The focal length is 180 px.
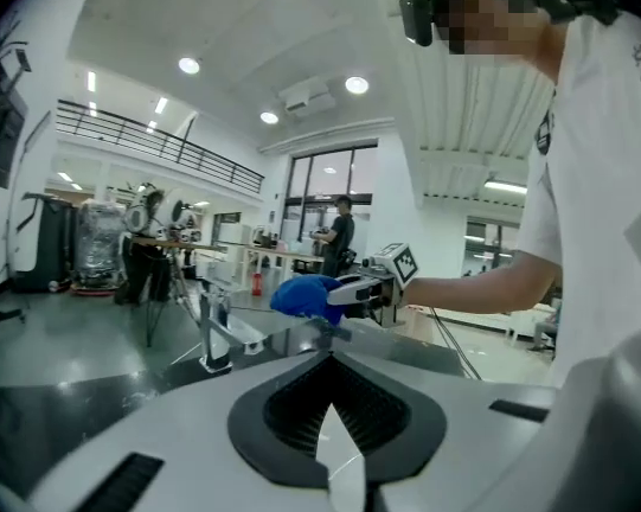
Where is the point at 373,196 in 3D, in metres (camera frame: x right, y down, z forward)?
(1.435, -1.639, 4.607)

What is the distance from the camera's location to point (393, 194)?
4.328 metres

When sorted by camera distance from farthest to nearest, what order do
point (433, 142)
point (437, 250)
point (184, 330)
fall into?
point (437, 250) → point (433, 142) → point (184, 330)

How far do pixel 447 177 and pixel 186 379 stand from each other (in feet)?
13.284

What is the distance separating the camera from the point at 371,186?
4974 millimetres

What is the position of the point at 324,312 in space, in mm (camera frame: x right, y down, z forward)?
(5, 93, 283)

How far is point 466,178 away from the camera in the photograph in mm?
2599

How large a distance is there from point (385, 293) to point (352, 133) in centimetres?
618.7

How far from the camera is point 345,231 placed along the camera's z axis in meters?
2.094

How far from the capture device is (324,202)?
5.744 meters

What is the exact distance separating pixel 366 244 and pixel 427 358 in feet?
14.332

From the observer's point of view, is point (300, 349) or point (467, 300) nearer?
point (467, 300)

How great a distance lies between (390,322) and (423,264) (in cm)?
426.1

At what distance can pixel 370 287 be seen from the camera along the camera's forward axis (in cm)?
30.0

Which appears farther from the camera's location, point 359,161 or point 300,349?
point 359,161

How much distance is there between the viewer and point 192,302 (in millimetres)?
1845

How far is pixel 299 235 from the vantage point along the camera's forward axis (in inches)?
244.23
